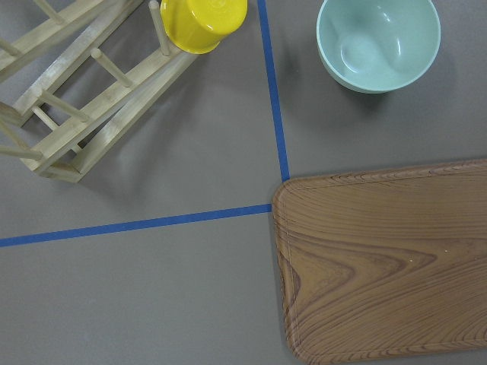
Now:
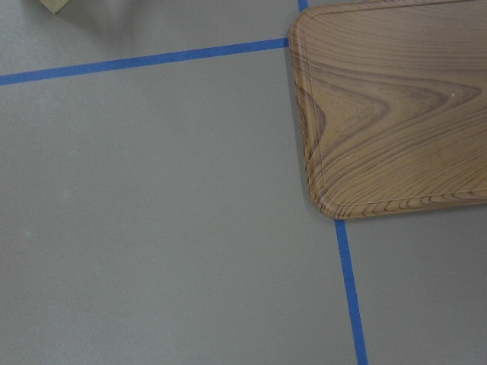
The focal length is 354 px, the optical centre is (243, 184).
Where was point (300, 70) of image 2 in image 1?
[280, 237]
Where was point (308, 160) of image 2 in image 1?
[286, 313]
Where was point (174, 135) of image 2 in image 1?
[175, 288]
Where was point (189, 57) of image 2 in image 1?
[188, 220]
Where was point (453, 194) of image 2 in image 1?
[407, 348]
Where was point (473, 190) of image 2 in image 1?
[425, 345]
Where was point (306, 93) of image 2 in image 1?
[284, 259]
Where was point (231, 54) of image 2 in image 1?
[223, 218]
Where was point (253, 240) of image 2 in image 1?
out of view
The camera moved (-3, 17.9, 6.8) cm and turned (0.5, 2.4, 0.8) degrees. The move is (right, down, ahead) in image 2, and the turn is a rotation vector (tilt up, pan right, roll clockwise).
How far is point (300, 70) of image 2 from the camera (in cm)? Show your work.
Same point in image 1: (280, 237)
Lens distortion: small
With the camera's turn undone = (280, 237) rotated by (-0.5, -2.4, -0.8) degrees = (266, 240)
Disparity in y = 240 - 70 = 170 px
Pixels from centre = 240 - 184 = 56 px
Depth = (focal length · move down - pixels from centre · move ahead) / disparity = (354 · 17.9 - 56 · 6.8) / 170 = (6336.6 - 380.8) / 170 = 5955.8 / 170 = 35.0 cm
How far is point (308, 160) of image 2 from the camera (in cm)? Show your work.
Same point in image 1: (286, 313)
Lens distortion: small
With the camera's turn undone = (286, 313) rotated by (-0.5, -2.4, -0.8) degrees = (273, 315)
Disparity in y = 315 - 160 = 155 px
Pixels from centre = 315 - 184 = 131 px
Depth = (focal length · move down - pixels from centre · move ahead) / disparity = (354 · 17.9 - 131 · 6.8) / 155 = (6336.6 - 890.8) / 155 = 5445.8 / 155 = 35.1 cm
